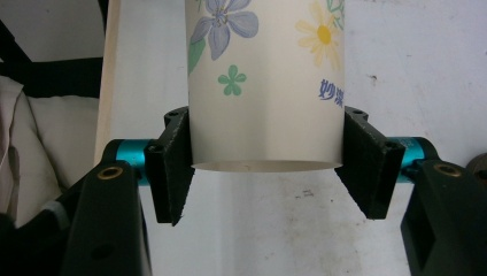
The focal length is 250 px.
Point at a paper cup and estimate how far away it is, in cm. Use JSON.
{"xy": [265, 60], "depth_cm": 6.5}
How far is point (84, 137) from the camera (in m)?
0.357
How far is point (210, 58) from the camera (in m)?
0.070
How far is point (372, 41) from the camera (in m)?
0.278
